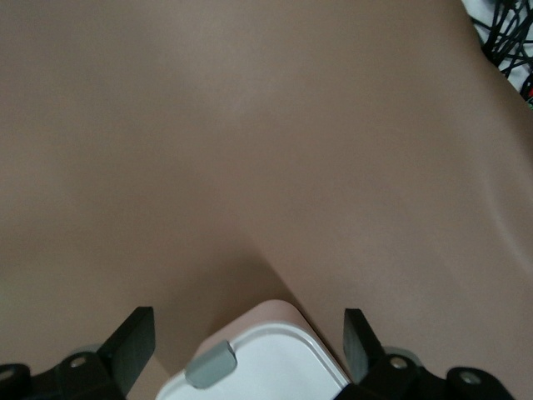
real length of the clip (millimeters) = 69
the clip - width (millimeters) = 37
